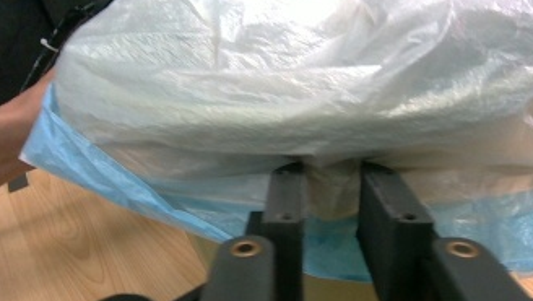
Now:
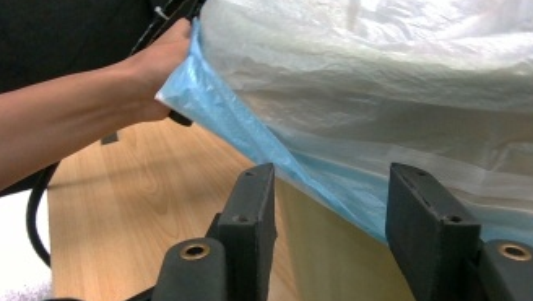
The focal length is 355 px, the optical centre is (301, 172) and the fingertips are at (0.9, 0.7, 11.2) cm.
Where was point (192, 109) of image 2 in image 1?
[53, 164]
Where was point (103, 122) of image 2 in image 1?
out of view
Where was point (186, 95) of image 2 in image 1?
[45, 151]
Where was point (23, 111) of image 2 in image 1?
out of view
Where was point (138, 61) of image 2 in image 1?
[25, 101]
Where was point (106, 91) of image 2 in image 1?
out of view
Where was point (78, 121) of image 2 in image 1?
out of view
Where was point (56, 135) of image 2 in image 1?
out of view
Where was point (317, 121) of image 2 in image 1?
[171, 167]
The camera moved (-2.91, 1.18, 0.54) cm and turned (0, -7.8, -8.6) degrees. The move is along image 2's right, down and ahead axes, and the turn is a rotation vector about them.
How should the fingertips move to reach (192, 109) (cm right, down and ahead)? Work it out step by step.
In image 1: (53, 164)
Lens distortion: small
Without the rotation = (53, 164) rotated by (0, 7.8, 8.6) degrees = (122, 134)
Parallax in x = 122 - 192 = -70 px
Pixels from centre = 122 - 301 = -179 px
Depth = (focal length * move right - pixels from centre * move ahead) / parallax = (355 * (-2.91) - (-179) * 0.54) / (-70) = (-1033.05 - (-96.66)) / (-70) = -936.39 / (-70) = 13.4 cm
Right of the camera = (x - centre x) * depth / focal length = (192 - 301) * 13.4 / 355 = -4.1 cm
Down from the camera = (y - centre y) * depth / focal length = (109 - 172) * 13.4 / 355 = -2.4 cm
Offset = (right, down, depth) - fingertips = (-4.1, -2.4, 13.4) - (0.9, 0.7, 11.2) = (-5.0, -3.1, 2.2) cm
Would closing now pinch that exact spot? no
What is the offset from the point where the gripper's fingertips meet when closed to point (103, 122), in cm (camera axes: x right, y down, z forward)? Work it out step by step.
In image 1: out of view, so can't triangulate
Estimated depth ≈ 28.4 cm
Right of the camera ≈ -16.0 cm
Down from the camera ≈ -4.0 cm
Offset = (right, down, depth) - fingertips = (-16.0, -4.0, 28.4) - (0.9, 0.7, 11.2) = (-16.9, -4.7, 17.2) cm
Would closing now pinch that exact spot? no
